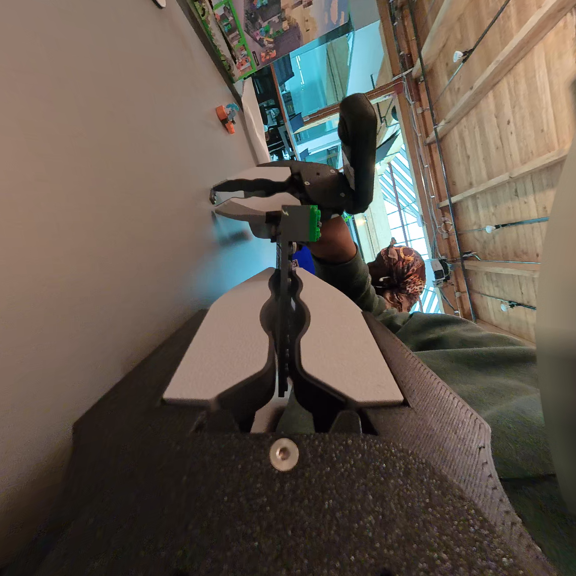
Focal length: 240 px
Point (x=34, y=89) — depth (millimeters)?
Point (x=34, y=89) sits about 108 mm away.
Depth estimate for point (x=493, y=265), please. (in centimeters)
Approximately 366.6 cm.
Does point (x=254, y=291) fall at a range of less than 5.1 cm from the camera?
No.
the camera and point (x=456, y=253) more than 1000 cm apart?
No.
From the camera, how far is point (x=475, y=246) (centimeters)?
440.5 cm from the camera.
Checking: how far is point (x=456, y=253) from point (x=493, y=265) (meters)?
My estimate is 1.209 m.
